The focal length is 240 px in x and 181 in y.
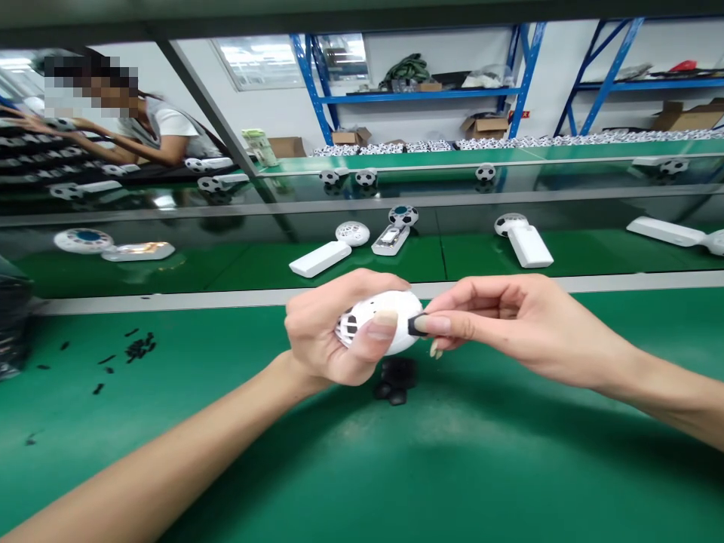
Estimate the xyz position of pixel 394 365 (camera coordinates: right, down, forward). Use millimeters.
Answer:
(38, 140, 267)

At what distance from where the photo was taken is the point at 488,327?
0.126 meters

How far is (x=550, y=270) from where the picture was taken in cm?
34.0

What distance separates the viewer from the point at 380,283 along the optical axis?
14.6 centimetres

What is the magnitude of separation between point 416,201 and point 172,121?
1125 mm

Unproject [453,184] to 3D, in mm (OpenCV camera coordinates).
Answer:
(318, -405, 767)

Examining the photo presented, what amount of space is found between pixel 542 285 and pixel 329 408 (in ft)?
0.832

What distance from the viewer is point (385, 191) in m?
0.864

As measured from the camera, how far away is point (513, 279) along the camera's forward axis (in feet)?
0.434

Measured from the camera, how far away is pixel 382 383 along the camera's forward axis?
0.836 feet

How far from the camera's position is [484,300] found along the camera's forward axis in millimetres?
157

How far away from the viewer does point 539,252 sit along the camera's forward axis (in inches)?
13.27

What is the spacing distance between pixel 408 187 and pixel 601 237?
632 millimetres

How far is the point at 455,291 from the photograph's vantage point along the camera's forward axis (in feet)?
0.482

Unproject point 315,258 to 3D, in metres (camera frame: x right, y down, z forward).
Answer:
(-0.076, -0.031, 0.436)

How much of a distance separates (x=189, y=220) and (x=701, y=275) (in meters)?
1.853
